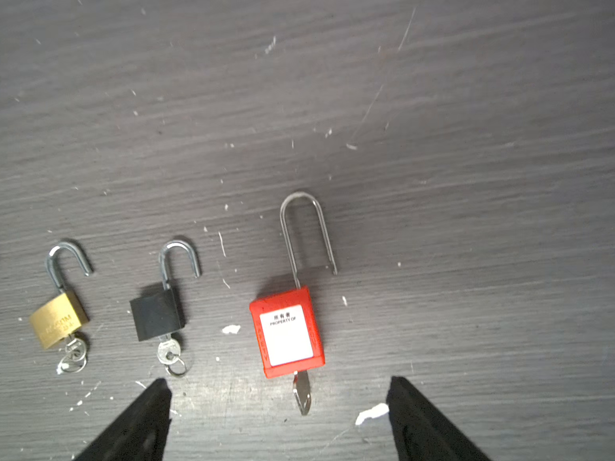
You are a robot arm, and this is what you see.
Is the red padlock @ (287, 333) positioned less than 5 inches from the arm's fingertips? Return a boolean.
True
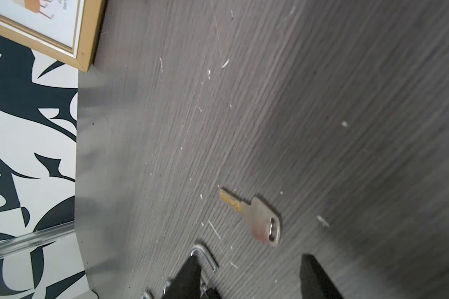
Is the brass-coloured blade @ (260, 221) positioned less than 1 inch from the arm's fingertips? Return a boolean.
False
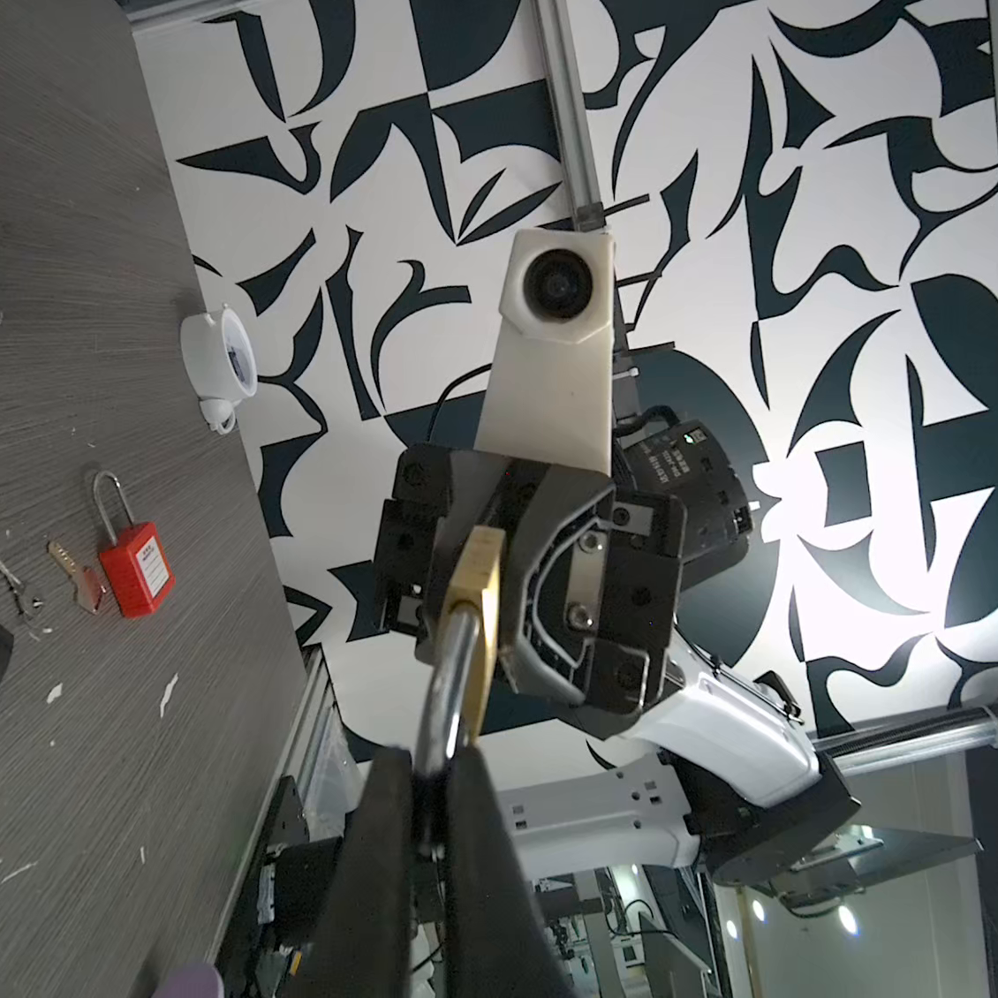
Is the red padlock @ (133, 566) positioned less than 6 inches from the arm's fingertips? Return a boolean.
False
